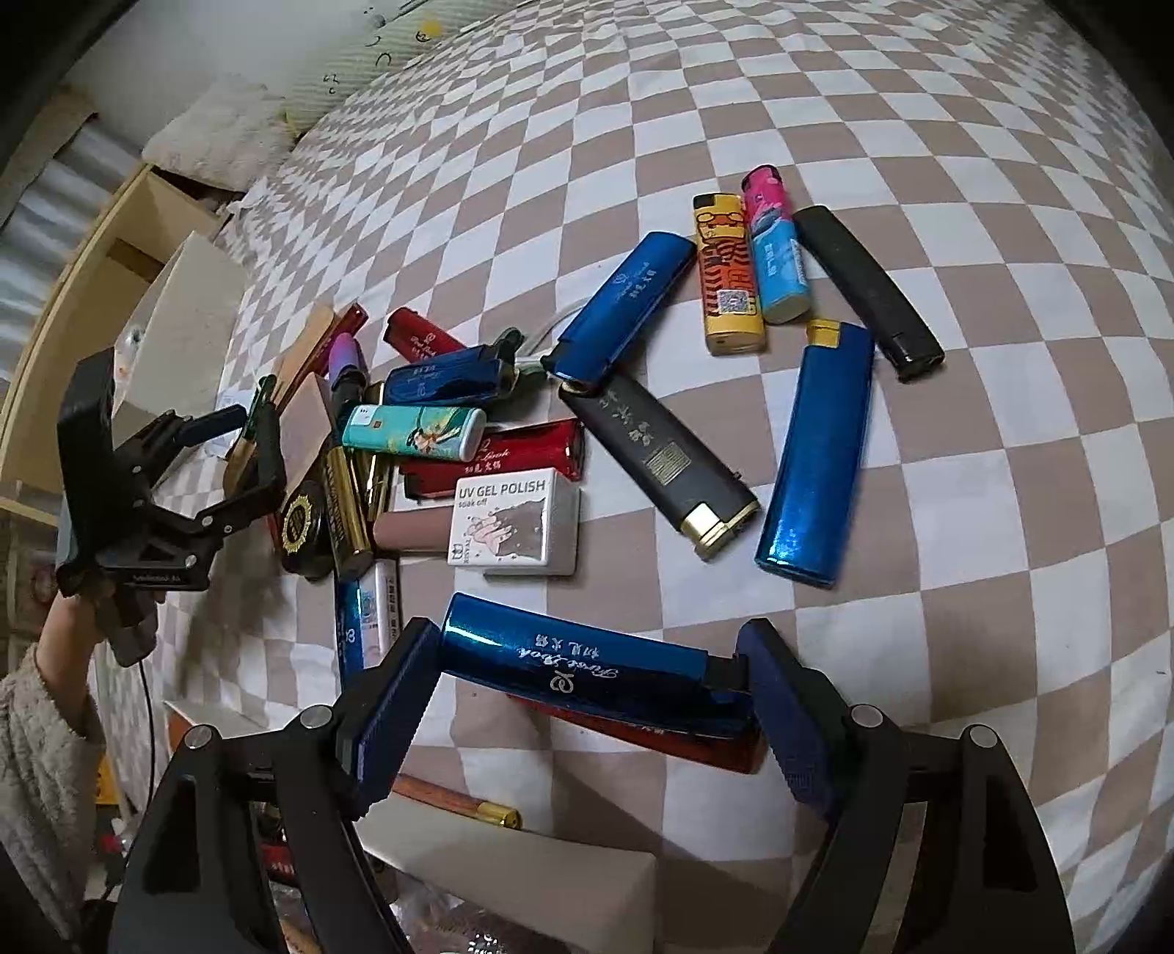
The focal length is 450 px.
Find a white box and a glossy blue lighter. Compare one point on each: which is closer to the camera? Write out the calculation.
White box: at (511, 521), depth ≈ 14.0 cm
Glossy blue lighter: at (536, 657), depth ≈ 10.5 cm
Compare the depths: 10.5 < 14.0
Closer: glossy blue lighter
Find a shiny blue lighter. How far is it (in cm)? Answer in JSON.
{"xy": [805, 534], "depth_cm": 11.3}
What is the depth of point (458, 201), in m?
0.24
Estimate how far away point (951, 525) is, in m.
0.10
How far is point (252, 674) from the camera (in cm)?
21.2
